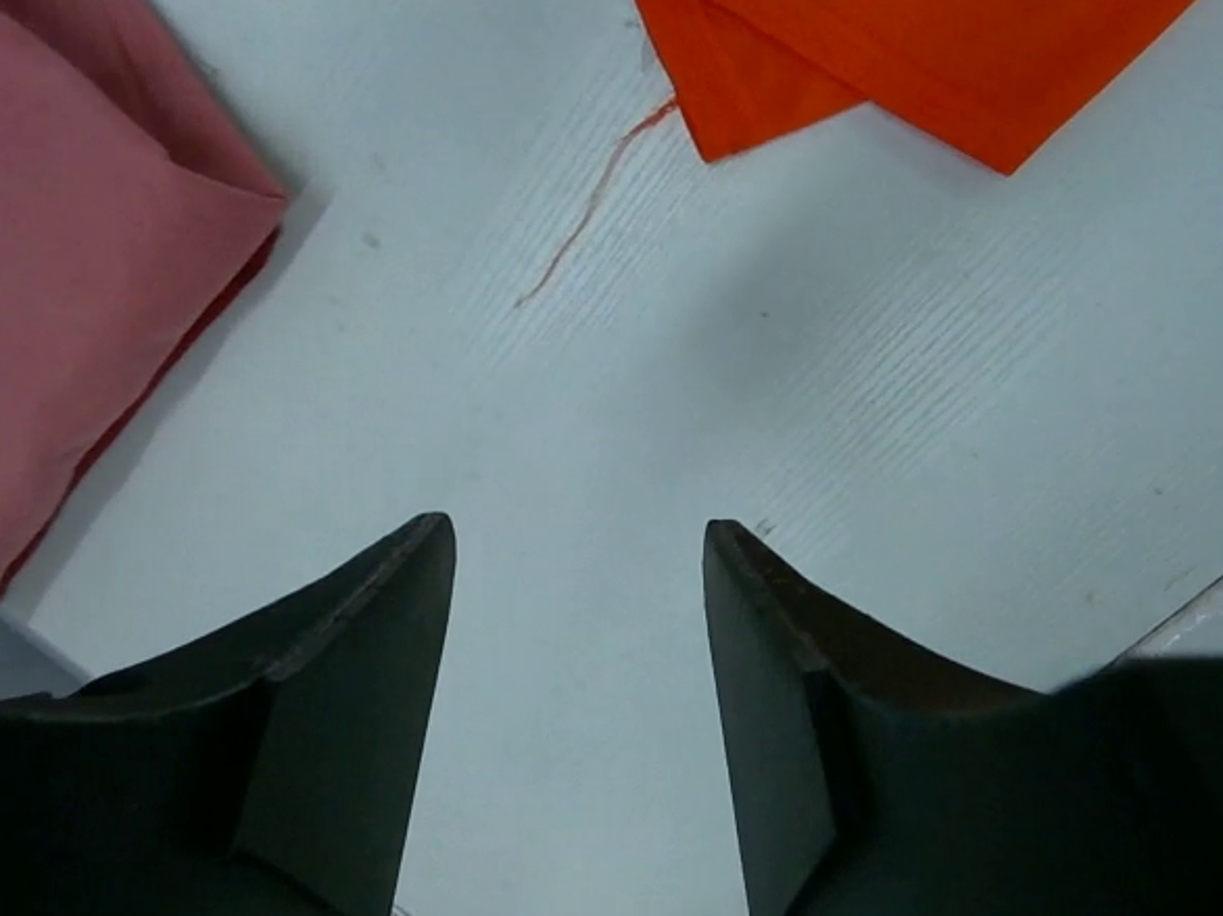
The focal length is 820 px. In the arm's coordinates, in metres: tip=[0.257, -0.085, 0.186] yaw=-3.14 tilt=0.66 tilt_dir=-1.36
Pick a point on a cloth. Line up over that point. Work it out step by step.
Cloth: pixel (979, 32)
Where the gripper would land: (665, 380)
Gap right in the picture ≈ 0.099 m
Gap up in the picture ≈ 0.118 m
Picture right, in the arm's axes = (cos(yaw), sin(yaw)) = (cos(-3.14), sin(-3.14)) = (-1.000, -0.002)
Picture up, in the arm's axes = (-sin(yaw), cos(yaw)) = (0.002, -1.000)
Move = gap right × picture right + gap up × picture up = 0.099 × (-1.000, -0.002) + 0.118 × (0.002, -1.000) = (-0.099, -0.118) m
New position = tip + move = (0.257, -0.085) + (-0.099, -0.118) = (0.158, -0.203) m
Distance to move = √((-0.099)² + (-0.118)²) = 0.154 m
Lined up already (within 0.02 m)? 0.154 ≥ 0.02, so no
